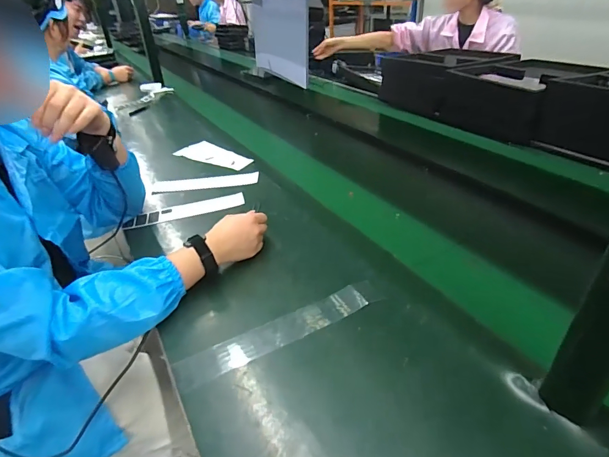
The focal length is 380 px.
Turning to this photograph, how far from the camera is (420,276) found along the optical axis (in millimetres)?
610

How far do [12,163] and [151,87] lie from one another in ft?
4.164

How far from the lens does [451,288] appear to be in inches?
23.07

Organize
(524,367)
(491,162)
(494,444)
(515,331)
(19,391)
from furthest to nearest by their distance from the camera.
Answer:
(491,162), (19,391), (515,331), (524,367), (494,444)

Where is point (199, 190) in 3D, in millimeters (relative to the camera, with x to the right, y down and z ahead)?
(-255, -93, 922)

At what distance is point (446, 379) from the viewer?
1.508ft

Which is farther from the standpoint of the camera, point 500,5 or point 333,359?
point 500,5

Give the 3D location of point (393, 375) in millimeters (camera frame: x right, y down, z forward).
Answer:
(111, 184, 478)

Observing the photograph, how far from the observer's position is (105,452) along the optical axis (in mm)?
634

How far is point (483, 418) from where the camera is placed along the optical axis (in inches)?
16.51

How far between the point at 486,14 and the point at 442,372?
162.7cm

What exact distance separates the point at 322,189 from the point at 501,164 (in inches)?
30.33

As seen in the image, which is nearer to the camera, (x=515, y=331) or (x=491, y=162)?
(x=515, y=331)

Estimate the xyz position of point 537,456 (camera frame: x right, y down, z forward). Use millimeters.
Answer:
(233, 227, 384)

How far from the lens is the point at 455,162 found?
1.449 meters

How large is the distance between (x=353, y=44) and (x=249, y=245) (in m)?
1.446

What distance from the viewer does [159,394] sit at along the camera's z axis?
68.3 centimetres

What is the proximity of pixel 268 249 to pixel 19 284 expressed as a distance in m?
0.376

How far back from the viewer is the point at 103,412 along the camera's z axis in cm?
63.8

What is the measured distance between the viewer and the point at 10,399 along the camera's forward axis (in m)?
0.608

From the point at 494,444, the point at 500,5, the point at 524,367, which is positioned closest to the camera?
the point at 494,444

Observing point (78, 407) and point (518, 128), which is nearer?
point (78, 407)

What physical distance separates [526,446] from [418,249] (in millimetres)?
326
